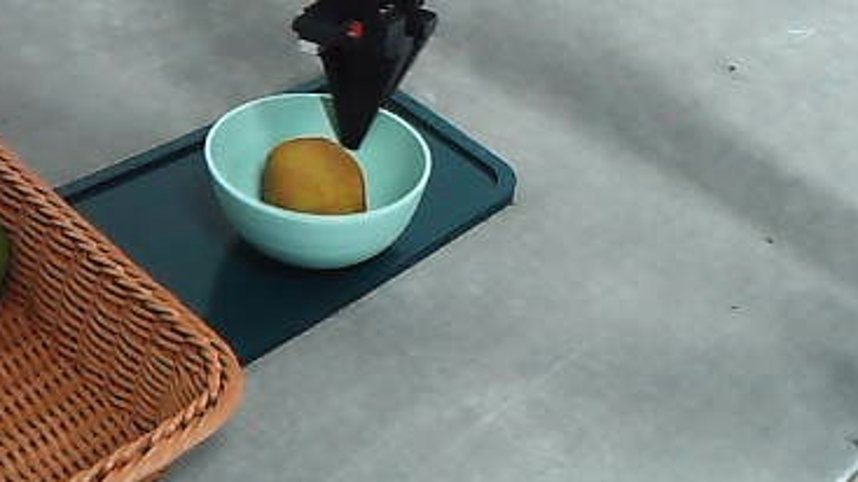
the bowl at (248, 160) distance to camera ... 60.0 cm
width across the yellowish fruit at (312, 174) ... 5.5 cm
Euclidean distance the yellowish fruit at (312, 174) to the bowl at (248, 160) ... 5.1 cm
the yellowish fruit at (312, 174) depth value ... 57.1 cm
